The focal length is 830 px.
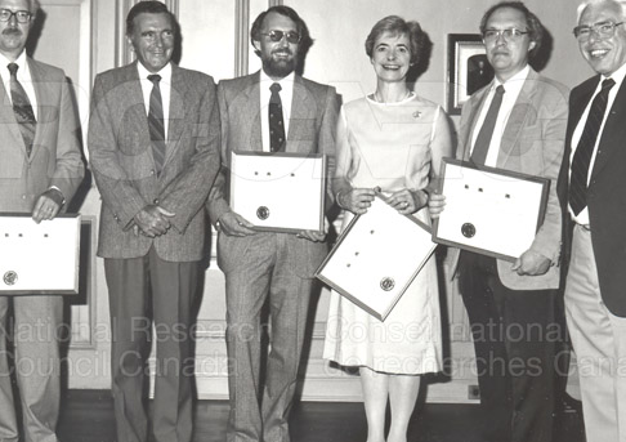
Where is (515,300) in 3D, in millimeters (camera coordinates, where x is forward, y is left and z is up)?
(2692, -640, -253)

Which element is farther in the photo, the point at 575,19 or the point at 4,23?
the point at 575,19

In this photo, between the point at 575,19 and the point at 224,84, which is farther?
the point at 575,19

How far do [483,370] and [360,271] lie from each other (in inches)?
26.5

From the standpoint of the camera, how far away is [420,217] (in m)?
2.94

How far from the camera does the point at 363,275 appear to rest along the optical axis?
2.84 metres

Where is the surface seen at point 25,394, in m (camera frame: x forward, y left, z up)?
(2.89, 1.03, -0.62)

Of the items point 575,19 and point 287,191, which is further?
point 575,19

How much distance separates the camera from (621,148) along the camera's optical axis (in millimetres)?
2359

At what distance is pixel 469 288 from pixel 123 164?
1.30 metres

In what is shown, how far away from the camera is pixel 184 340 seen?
2.91 m

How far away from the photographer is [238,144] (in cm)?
292

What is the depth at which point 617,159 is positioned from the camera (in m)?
2.36

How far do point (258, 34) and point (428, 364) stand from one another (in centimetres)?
129

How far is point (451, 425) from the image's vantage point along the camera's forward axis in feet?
11.7

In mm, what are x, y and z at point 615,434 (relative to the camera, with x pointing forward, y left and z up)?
(2488, -874, -622)

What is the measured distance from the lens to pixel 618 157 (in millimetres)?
2362

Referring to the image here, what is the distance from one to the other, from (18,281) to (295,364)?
1.01 meters

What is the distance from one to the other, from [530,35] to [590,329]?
97cm

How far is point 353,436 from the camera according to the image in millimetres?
3398

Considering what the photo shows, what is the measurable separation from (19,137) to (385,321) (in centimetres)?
142
